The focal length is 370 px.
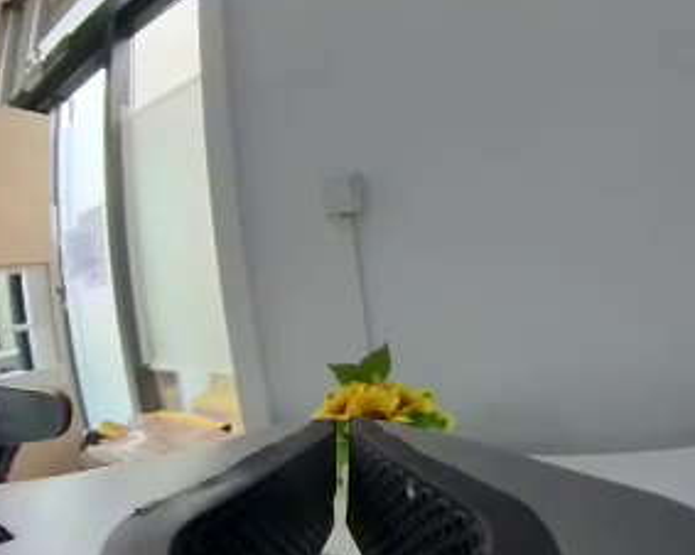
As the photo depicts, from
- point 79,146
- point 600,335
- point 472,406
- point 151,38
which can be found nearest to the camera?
point 600,335

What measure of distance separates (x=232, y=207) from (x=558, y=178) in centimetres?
68.6

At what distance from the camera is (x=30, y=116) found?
1140 millimetres

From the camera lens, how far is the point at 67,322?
5.963 feet

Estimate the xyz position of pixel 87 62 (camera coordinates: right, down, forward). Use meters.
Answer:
(-1.408, -1.131, 1.556)

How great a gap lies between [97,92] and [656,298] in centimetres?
235.8

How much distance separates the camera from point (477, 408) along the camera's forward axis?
0.661m

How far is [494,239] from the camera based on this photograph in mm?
624

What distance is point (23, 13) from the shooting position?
210.9 centimetres

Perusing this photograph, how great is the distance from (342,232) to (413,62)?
0.366m

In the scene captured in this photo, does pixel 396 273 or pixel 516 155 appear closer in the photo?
pixel 516 155

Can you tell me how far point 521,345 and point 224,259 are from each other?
66.3 cm

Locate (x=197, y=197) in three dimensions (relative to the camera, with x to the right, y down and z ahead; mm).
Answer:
(-554, -289, 1293)

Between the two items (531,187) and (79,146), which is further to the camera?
(79,146)

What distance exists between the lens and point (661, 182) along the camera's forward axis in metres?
0.486

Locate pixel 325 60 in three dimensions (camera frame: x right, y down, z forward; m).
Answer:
(-0.047, -0.468, 0.721)

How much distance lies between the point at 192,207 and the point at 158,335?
0.588 meters

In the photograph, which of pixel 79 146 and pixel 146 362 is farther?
pixel 79 146

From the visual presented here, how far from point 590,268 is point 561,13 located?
0.452 metres

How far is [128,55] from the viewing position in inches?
57.65

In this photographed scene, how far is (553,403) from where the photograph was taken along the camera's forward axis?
59.9 centimetres

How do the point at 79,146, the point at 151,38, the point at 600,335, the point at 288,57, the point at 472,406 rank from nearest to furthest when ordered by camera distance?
the point at 600,335, the point at 472,406, the point at 288,57, the point at 151,38, the point at 79,146

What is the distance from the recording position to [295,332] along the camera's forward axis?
2.687ft
